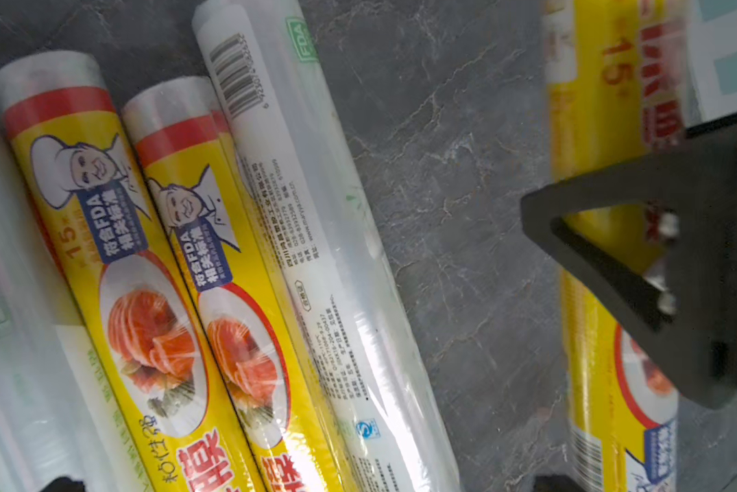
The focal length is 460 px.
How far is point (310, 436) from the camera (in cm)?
19.5
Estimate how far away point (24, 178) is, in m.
0.170
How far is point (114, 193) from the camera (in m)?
0.172
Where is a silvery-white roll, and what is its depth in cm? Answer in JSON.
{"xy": [253, 37], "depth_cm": 18.4}
